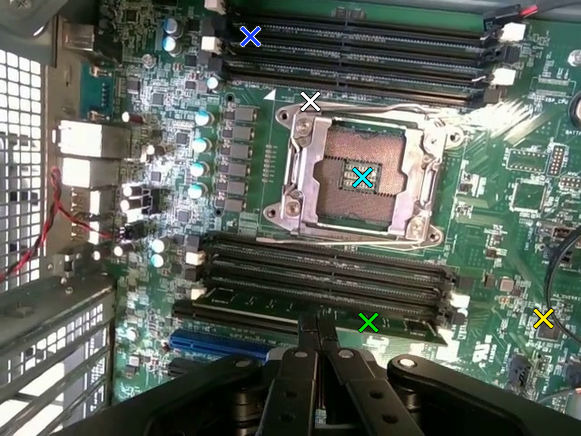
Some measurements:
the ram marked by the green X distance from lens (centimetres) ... 20.3
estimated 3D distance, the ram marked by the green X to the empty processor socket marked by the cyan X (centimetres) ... 8.2
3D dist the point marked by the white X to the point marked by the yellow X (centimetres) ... 18.0
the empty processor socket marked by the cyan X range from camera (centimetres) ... 20.0
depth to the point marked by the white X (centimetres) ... 19.7
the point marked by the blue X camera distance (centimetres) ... 19.2
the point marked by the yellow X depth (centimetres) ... 20.1
